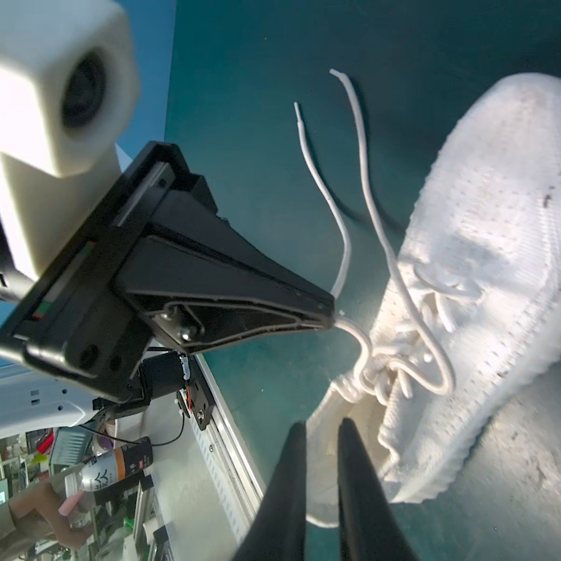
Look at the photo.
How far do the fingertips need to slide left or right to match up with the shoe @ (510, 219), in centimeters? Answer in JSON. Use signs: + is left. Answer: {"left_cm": -8.8}
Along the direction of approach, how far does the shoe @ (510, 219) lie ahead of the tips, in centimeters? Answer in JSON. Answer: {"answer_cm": 7.1}
